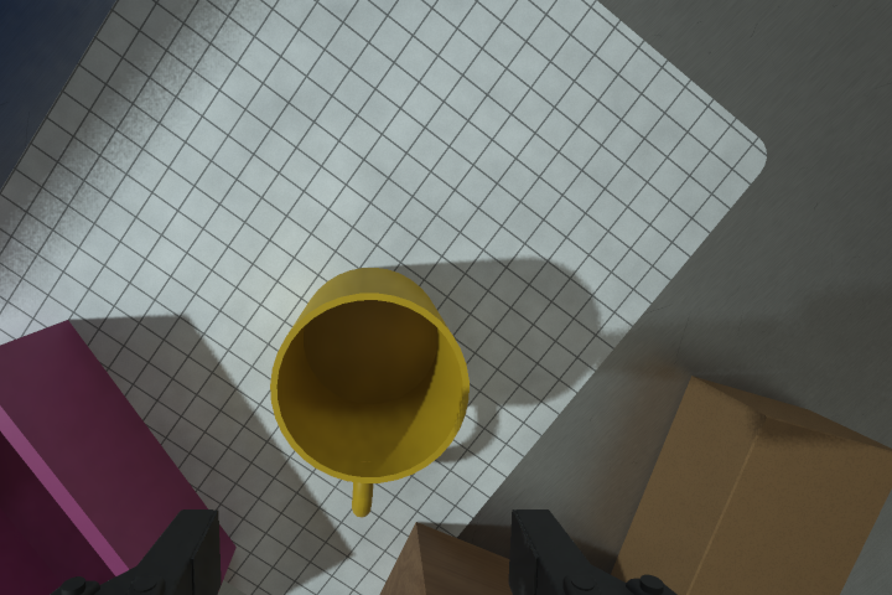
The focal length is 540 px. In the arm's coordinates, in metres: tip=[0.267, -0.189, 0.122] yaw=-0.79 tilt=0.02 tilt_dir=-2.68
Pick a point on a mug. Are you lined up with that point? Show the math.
Mug: at (369, 381)
Where the gripper would land: (369, 362)
Offset right in the picture: about 0.000 m
Offset up in the picture: about -0.013 m
Picture right, in the arm's axes = (cos(yaw), sin(yaw)) = (cos(-0.79), sin(-0.79)) = (0.704, -0.710)
Picture up, in the arm's axes = (-sin(yaw), cos(yaw)) = (0.710, 0.704)
Move = offset right * picture right + offset up * picture up = 0.000 * (0.704, -0.710) + (-0.013) * (0.710, 0.704) = (-0.009, -0.009) m
Target = tip + move = (0.267, -0.189) + (-0.009, -0.009) = (0.258, -0.198) m
Length of the move = sqrt((-0.009)^2 + (-0.009)^2) = 0.013 m
Lined up (within 0.02 m)? 0.013 < 0.02, so yes
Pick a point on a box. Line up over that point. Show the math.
Box: at (756, 498)
Where the gripper would land: (369, 362)
Offset right in the picture: about 0.202 m
Offset up in the picture: about -0.054 m
Picture right, in the arm's axes = (cos(yaw), sin(yaw)) = (cos(-0.79), sin(-0.79)) = (0.704, -0.710)
Picture up, in the arm's axes = (-sin(yaw), cos(yaw)) = (0.710, 0.704)
Move = offset right * picture right + offset up * picture up = 0.202 * (0.704, -0.710) + (-0.054) * (0.710, 0.704) = (0.104, -0.181) m
Target = tip + move = (0.267, -0.189) + (0.104, -0.181) = (0.371, -0.370) m
Length of the move = sqrt(0.104^2 + (-0.181)^2) = 0.209 m
Lined up to begin with (within 0.02 m)? 0.209 >= 0.02, so no
